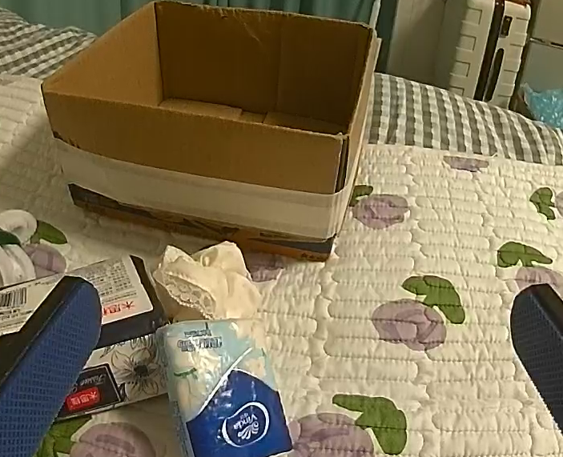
bed in view = yes
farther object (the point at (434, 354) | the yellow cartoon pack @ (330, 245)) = not in this picture
nearest to cam (the point at (52, 166)|the blue tissue pack @ (225, 396)) = blue tissue pack @ (225, 396)
